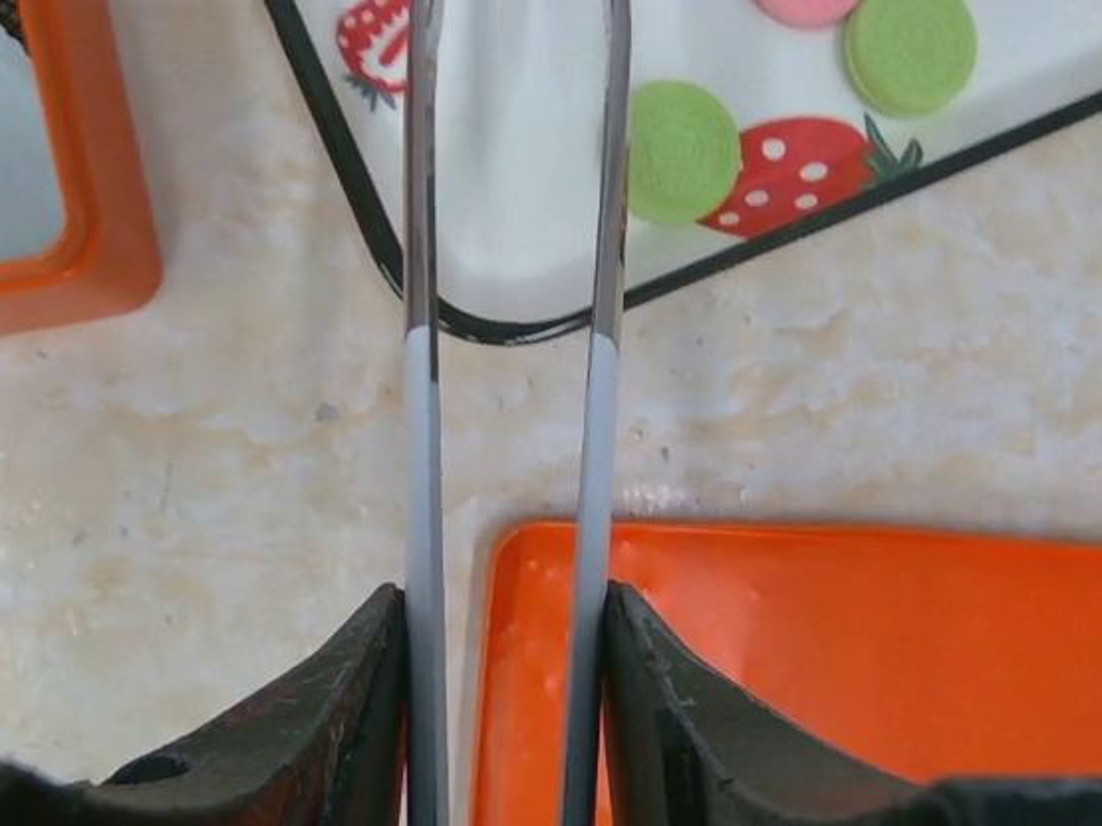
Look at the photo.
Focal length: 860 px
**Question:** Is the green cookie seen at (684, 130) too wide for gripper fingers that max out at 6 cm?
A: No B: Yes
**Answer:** A

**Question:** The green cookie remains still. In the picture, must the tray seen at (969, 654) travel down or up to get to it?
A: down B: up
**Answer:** B

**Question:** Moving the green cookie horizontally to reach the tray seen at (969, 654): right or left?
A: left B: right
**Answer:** B

